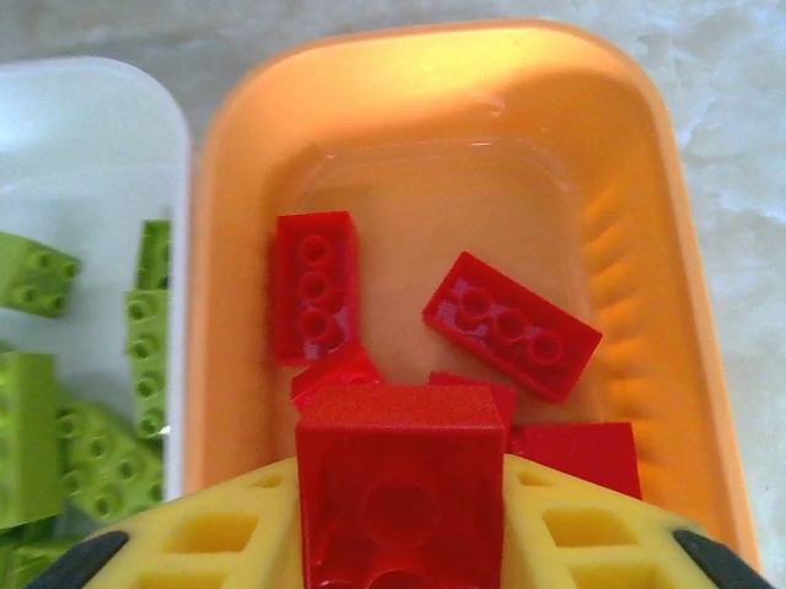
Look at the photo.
Question: 3in: is the red lego @ [528, 338] wider than that?
Options: Yes | No
Answer: No

Question: Let me know the depth of the red lego @ [528, 338].
Options: 11in | 7in
Answer: 7in

Question: Estimate the distance from the camera to the white container.
Options: 15in | 9in | 26in
Answer: 9in

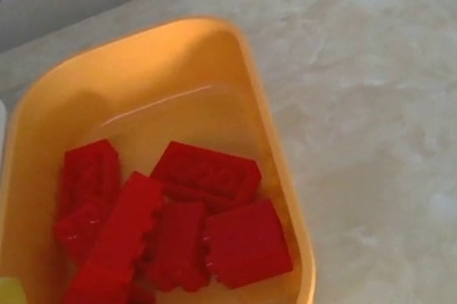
Question: Let me know the depth of the red lego @ [245, 235].
Options: 24in | 11in | 50in
Answer: 11in

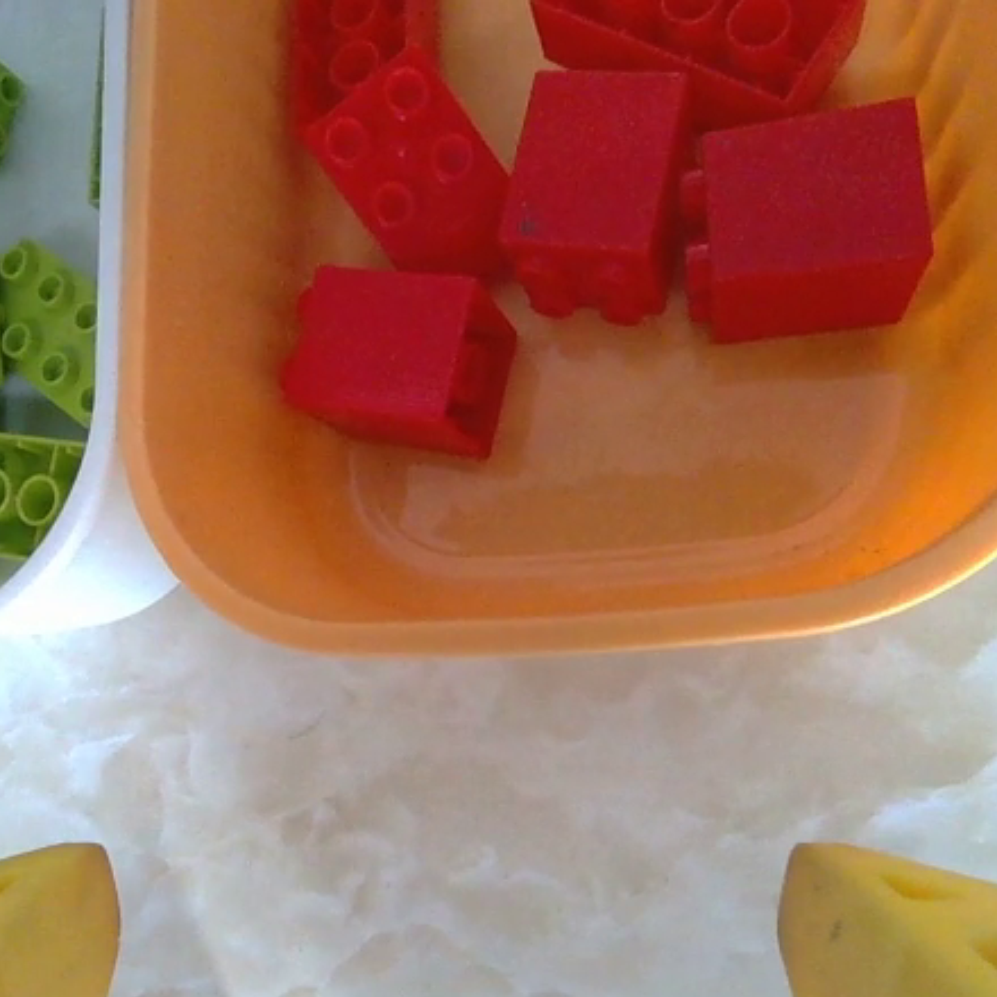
Question: Let me know the depth of the red lego @ [810, 209].
Options: 4in | 6in | 11in
Answer: 6in

